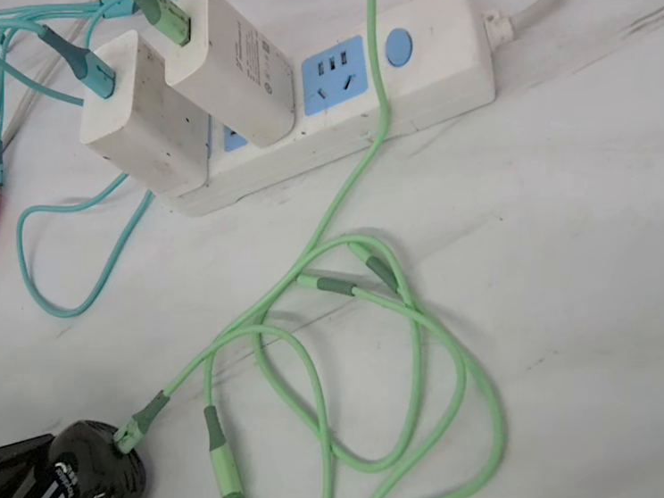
**Report the depth value at pixel x=95, y=358. Answer in cm. Answer in JSON.**
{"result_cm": 34}

**Report the depth value at pixel x=445, y=71. Answer in cm. Answer in JSON.**
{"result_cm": 26}

**Report the depth value at pixel x=601, y=122. Answer in cm. Answer in JSON.**
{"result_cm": 25}

